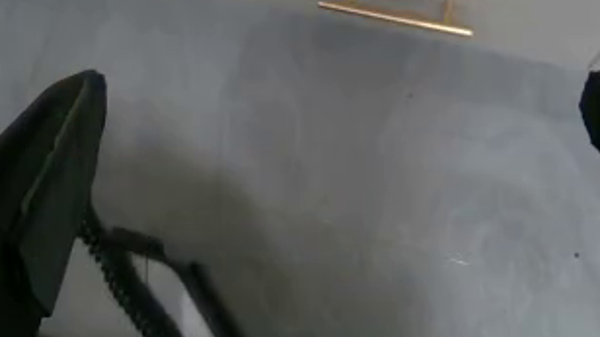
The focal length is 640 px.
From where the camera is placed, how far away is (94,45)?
0.855 m

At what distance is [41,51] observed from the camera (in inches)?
34.18

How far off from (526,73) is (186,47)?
0.438m

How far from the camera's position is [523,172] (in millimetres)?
759

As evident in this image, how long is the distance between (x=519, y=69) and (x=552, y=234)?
8.05 inches

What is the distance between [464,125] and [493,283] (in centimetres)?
18.8

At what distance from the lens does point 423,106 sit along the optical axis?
78.5cm

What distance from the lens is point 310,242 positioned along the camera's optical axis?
76.3 centimetres

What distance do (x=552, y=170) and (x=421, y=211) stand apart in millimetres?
162

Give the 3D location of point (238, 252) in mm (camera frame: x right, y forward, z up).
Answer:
(-74, 779, -98)

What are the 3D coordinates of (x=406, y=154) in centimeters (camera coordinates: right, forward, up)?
(12.9, 77.7, 1.8)

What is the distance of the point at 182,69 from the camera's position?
2.723ft

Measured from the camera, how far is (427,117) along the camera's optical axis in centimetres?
78.2

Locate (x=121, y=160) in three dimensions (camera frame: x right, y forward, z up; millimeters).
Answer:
(-228, 818, 12)

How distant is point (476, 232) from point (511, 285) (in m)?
0.068

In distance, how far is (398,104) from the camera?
2.588ft

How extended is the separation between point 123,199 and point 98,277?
0.098 m

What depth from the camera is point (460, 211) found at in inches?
29.76
